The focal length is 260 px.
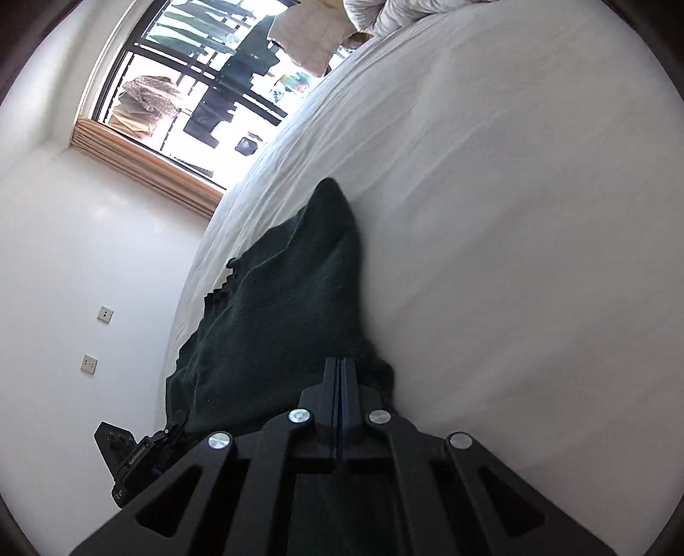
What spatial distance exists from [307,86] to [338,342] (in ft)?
11.032

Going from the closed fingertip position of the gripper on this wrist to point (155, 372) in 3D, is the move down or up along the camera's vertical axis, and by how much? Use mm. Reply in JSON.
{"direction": "down", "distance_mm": 376}

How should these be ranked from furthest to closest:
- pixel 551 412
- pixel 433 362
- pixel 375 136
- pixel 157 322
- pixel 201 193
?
pixel 201 193
pixel 157 322
pixel 375 136
pixel 433 362
pixel 551 412

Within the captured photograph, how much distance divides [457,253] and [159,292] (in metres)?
1.774

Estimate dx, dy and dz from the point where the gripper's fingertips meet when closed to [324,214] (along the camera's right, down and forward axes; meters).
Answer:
(-0.016, -0.096, 0.056)

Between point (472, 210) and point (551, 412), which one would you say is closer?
point (551, 412)

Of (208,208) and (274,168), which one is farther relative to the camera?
(208,208)

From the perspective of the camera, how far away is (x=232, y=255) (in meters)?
0.430

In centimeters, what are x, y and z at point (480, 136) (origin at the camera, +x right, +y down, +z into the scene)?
(8.8, -10.3, 13.0)

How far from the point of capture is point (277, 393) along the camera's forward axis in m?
0.147

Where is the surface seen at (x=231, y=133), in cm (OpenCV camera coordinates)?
(-142.9, -205.6, 263.1)

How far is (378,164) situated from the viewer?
0.202 metres

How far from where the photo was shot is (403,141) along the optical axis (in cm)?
19.1

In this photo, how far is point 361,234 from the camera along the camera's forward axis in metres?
0.176

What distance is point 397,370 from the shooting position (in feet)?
0.372

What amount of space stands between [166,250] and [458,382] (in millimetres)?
2033

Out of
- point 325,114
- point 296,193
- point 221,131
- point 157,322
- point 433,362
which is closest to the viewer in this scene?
point 433,362

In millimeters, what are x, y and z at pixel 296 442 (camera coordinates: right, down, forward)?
(-15, 45, 71)

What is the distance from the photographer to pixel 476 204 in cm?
11.7

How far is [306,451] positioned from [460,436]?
4.6cm

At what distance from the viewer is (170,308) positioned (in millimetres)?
1410

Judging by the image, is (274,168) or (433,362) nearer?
(433,362)

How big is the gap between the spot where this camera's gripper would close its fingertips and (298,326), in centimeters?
4.3

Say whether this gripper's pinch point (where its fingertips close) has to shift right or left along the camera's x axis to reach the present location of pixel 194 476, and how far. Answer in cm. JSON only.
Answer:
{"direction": "left", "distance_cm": 4.2}

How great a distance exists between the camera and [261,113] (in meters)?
1.699

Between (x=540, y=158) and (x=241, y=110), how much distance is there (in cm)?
347.4

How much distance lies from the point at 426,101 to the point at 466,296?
0.212m
